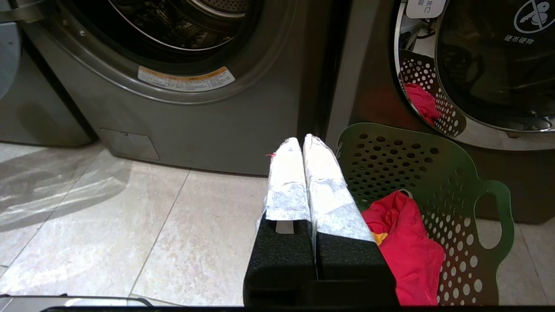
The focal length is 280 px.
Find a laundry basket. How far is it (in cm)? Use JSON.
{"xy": [455, 173], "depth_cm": 62.5}
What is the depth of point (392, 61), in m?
0.52
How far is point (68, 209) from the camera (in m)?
0.86
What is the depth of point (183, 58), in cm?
70.5
